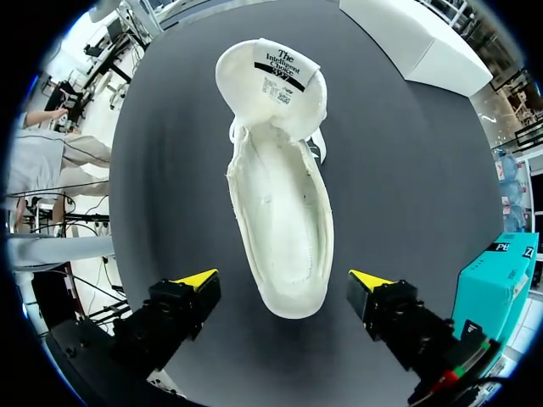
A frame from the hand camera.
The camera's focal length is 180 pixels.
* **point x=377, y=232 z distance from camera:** 22.0 cm
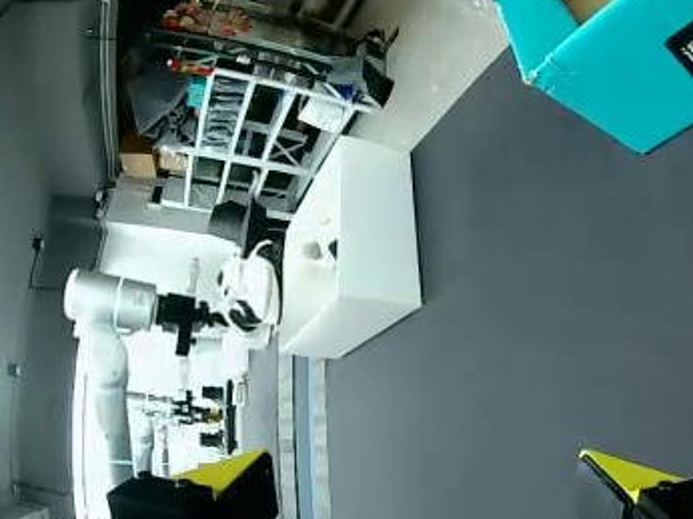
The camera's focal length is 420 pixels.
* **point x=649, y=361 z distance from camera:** 27.2 cm
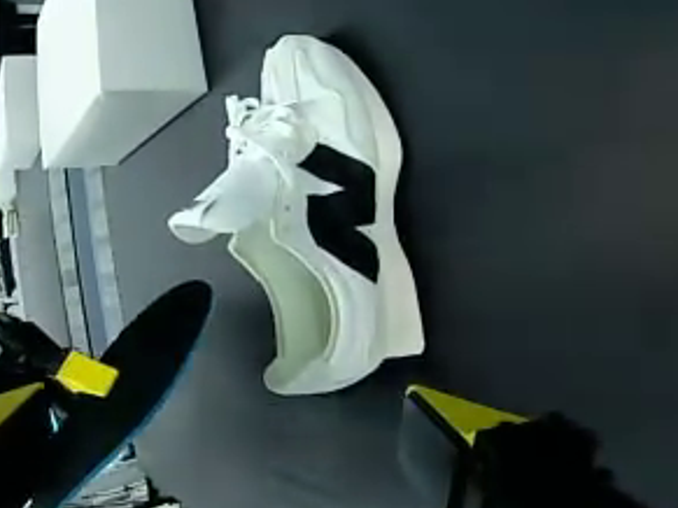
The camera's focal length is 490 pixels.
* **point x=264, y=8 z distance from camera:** 46.5 cm
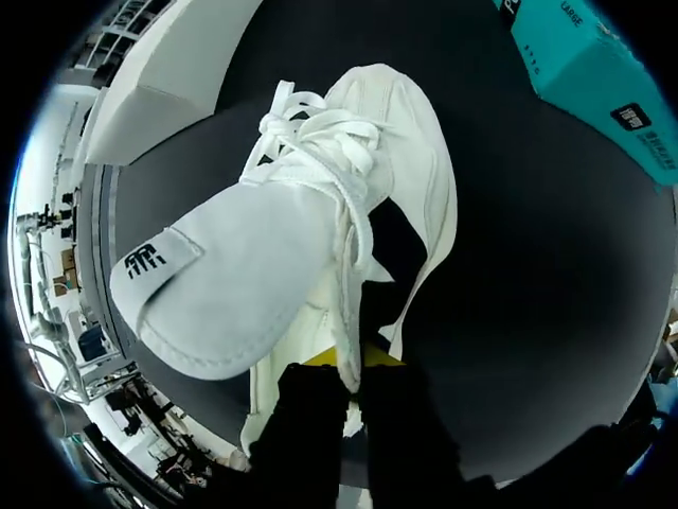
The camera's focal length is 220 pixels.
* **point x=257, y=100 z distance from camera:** 19.8 cm
